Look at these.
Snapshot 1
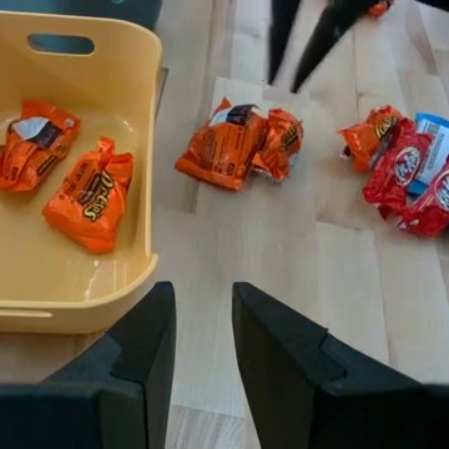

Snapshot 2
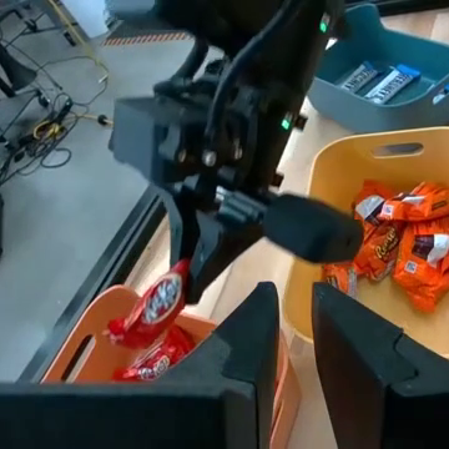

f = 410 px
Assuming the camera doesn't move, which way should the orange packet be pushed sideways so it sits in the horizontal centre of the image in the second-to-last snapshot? right
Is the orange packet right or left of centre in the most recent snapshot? right
